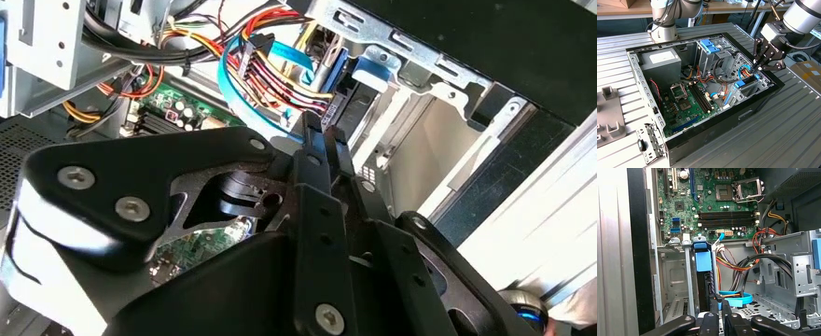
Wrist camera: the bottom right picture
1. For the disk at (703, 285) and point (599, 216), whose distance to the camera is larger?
Point (599, 216)
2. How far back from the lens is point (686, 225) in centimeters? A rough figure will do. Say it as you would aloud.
Thirty-three centimetres
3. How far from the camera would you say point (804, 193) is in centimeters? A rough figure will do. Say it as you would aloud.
Thirty-three centimetres
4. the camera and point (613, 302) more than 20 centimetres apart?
Yes
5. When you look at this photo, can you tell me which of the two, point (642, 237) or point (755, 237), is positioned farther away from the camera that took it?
Point (755, 237)
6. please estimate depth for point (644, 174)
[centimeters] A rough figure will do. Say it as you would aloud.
Seventeen centimetres
